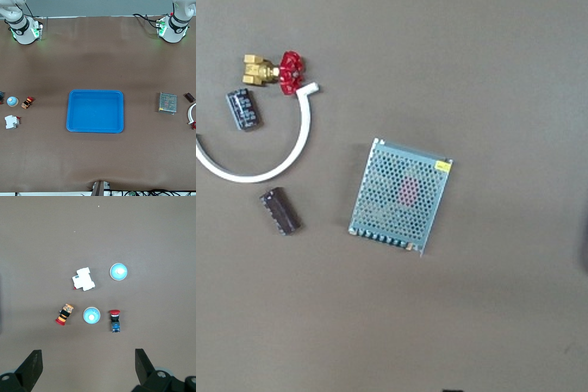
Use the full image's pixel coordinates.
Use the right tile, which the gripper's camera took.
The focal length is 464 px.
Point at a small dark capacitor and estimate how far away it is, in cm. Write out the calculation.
Location: (244, 110)
Edges: (235, 90), (250, 128)
Size in pixels = √((250 - 235)² + (128 - 90)²) = 41 px
Actual size ≈ 4.9 cm
Distance = focal length × actual size / size in pixels = 464 × 4.9 / 41 = 55.5 cm
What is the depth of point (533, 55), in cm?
57.0
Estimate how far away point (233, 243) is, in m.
0.65
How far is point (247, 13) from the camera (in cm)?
57.8
